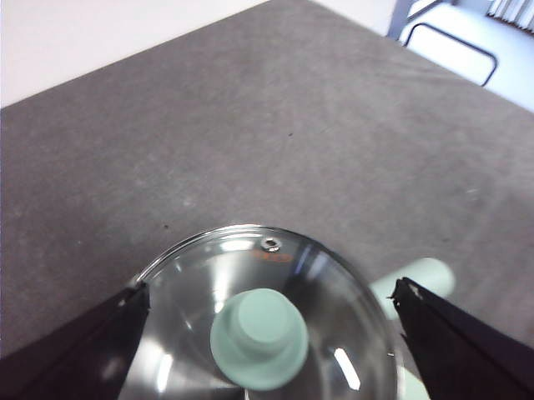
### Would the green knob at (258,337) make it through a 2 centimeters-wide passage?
No.

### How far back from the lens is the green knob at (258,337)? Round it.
17 centimeters.

